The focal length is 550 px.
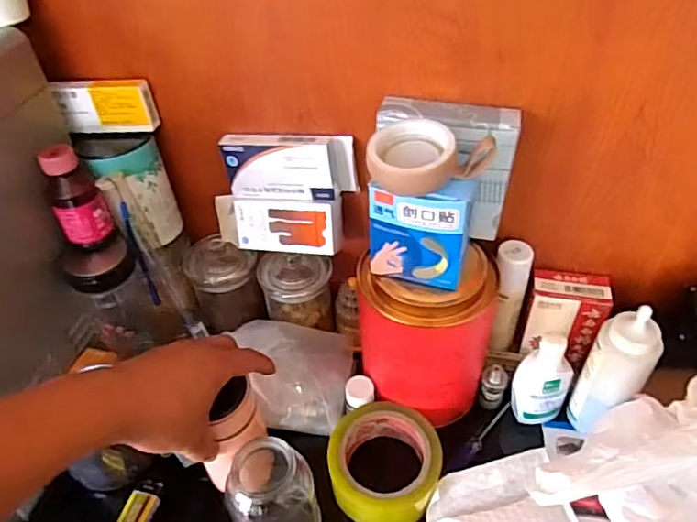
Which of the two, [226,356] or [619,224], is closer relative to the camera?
[226,356]

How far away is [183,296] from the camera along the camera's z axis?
0.593 m

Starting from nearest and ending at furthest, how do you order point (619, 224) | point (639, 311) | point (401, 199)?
point (401, 199) < point (639, 311) < point (619, 224)

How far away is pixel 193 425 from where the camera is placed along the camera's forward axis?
398 millimetres

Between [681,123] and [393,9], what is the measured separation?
0.245 meters

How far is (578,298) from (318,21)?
0.344 meters

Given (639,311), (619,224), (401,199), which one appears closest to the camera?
(401,199)

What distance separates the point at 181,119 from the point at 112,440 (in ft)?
1.056

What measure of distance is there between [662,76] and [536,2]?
11.2cm

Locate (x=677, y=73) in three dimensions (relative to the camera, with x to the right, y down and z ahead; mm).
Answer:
(246, -141, 411)

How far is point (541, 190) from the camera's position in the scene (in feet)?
1.631

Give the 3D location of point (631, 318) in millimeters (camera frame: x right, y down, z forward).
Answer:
(238, 48, 462)

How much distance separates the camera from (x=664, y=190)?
47.7 centimetres

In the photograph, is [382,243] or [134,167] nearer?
[382,243]

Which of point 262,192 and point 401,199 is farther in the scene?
point 262,192

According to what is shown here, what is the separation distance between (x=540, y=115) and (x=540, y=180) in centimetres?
6.3

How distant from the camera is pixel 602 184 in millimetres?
483

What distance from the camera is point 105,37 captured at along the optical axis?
1.642 feet

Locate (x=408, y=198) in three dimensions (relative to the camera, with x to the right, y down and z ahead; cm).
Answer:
(4.5, -4.7, 40.9)

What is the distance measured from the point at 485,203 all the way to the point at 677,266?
0.206 m

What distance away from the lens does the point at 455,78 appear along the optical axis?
0.448m

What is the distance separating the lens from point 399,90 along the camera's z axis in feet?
1.528

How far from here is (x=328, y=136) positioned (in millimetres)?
510
